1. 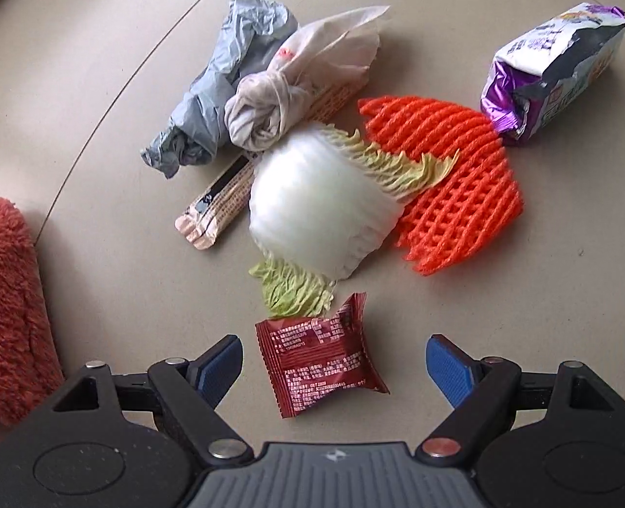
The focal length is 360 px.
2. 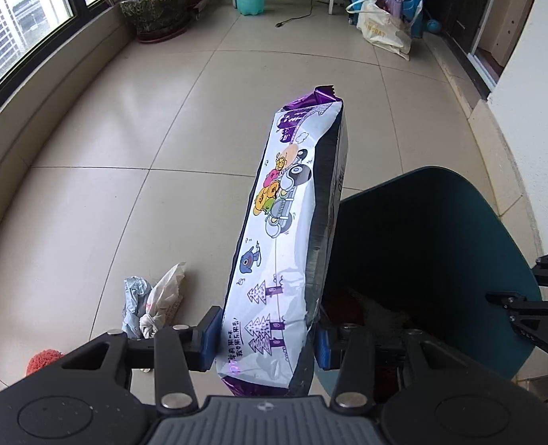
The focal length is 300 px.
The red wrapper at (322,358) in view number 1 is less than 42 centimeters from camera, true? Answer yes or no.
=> yes
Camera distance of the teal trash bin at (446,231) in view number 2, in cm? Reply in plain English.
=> Roughly 32.7 centimeters.
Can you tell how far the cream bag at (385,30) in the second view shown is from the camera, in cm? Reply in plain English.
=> About 87.7 centimeters.
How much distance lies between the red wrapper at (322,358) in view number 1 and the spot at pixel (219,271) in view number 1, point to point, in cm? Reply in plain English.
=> The distance is about 7.9 centimeters.
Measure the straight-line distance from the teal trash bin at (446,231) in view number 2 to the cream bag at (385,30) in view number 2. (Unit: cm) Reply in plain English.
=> Looks like 92.9 centimeters.
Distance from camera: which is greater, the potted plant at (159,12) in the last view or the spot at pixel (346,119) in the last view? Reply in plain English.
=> The potted plant at (159,12) in the last view lies farther out.
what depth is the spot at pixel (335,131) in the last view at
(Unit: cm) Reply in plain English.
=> Looks like 13.9 centimeters.
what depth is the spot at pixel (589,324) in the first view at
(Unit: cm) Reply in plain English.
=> I'd say 19.4 centimeters.
